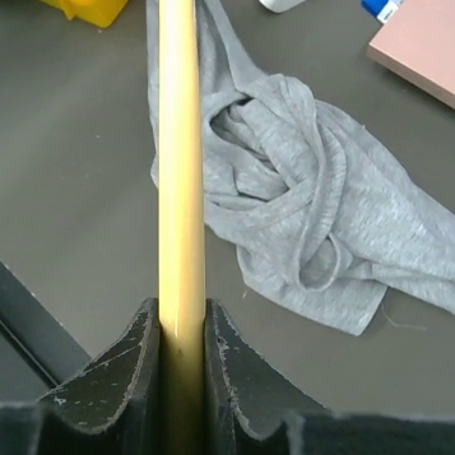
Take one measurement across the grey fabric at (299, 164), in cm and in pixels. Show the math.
Physical size ≈ 14.2 cm
Edge pixels: (225, 239), (348, 117)
Size in pixels = √((348 − 225)² + (239 − 117)²) = 173 px
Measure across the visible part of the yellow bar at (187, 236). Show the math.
Physical size ≈ 1.1 cm
Edge pixels: (160, 237), (203, 236)
Size in pixels = √((203 − 160)² + (237 − 236)²) = 43 px
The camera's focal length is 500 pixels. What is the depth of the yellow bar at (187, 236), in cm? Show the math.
Depth = focal length × physical size / size in pixels = 500 × 1.1 / 43 = 12.8 cm
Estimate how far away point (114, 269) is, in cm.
43.1
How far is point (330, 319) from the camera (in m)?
0.380
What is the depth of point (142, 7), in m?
0.506
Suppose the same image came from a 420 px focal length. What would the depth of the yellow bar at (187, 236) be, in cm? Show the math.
Depth = focal length × physical size / size in pixels = 420 × 1.1 / 43 = 10.7 cm
